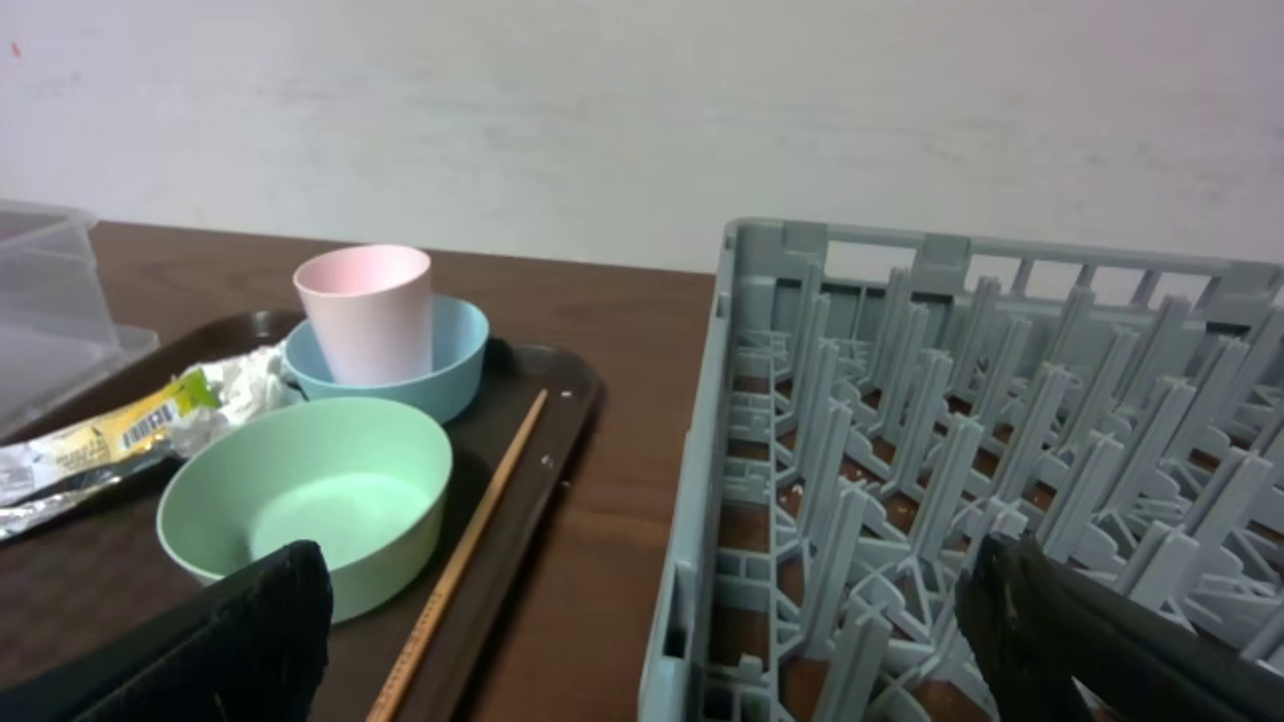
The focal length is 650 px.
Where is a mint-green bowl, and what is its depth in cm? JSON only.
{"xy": [328, 474], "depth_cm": 33.7}
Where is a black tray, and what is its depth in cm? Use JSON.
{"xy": [91, 580], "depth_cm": 29.0}
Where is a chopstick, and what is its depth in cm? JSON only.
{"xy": [408, 664], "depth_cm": 25.4}
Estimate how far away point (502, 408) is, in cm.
41.2
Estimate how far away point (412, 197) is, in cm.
62.8
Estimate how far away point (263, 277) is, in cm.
58.0
